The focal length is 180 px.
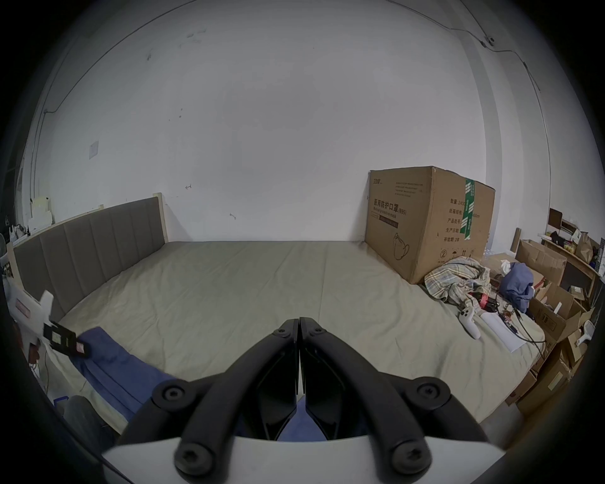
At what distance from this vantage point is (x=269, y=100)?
2.927 ft

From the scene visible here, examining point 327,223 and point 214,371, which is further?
point 327,223

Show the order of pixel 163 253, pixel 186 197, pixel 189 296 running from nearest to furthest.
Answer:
pixel 189 296 → pixel 163 253 → pixel 186 197

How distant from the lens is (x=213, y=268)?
2.513 ft

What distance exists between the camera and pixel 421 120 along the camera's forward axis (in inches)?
37.01

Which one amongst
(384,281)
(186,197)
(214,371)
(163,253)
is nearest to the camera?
(214,371)

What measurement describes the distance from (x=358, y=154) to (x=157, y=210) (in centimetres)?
143.4

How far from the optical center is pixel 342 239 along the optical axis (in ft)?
4.01

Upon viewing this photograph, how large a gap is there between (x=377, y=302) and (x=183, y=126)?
1.52 m

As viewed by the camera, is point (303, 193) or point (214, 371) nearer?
point (214, 371)

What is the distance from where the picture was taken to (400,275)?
75.1 centimetres

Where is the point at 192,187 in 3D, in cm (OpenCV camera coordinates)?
(-75.7, -37.6, 104.3)

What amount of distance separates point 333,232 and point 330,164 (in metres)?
0.45

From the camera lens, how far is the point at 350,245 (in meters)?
1.12

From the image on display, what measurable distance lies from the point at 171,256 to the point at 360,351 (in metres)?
1.05

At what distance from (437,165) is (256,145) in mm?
1343

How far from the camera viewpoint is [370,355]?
354 mm

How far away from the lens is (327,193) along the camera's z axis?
111.8cm

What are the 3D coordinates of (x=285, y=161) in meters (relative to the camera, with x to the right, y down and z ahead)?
(-0.103, -0.500, 1.037)

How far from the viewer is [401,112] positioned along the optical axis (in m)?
0.93

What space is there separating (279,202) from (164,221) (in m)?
0.89

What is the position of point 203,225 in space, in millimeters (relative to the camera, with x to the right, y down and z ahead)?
(-692, -121, 1131)

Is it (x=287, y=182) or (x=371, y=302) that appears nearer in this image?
(x=371, y=302)
